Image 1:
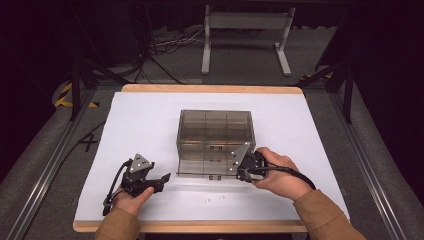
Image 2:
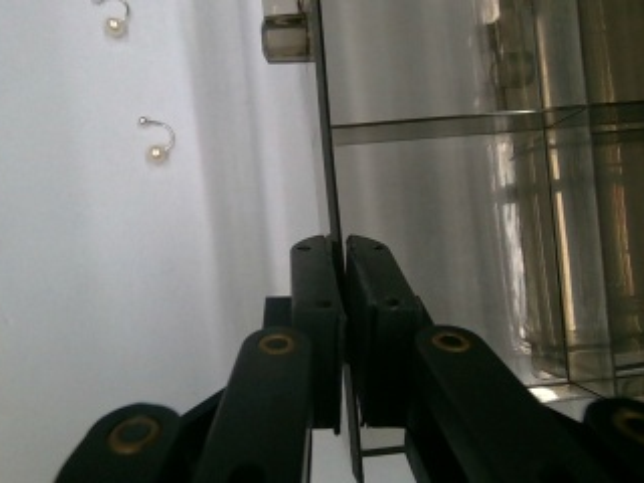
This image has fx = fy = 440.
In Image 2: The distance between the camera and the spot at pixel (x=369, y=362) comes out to 7.9 centimetres.
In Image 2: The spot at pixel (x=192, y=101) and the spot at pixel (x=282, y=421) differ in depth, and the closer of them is the spot at pixel (x=282, y=421).
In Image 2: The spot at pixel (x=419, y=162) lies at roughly 15.8 centimetres from the camera.
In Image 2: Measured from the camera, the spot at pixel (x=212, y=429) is 5.3 centimetres away.
